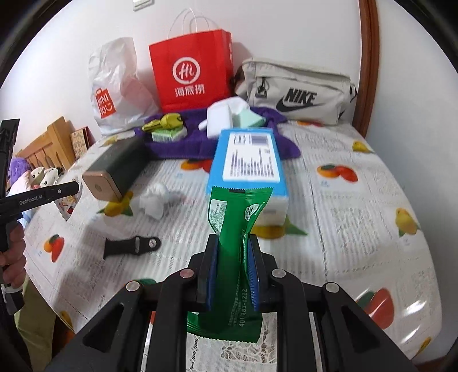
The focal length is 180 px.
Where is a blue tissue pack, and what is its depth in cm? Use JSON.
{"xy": [247, 160], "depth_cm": 21.5}
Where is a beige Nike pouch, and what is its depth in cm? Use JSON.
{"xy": [307, 93], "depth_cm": 39.5}
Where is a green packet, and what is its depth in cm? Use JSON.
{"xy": [234, 211], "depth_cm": 12.7}
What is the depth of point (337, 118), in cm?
43.9
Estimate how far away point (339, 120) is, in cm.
49.0
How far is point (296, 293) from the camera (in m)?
0.062
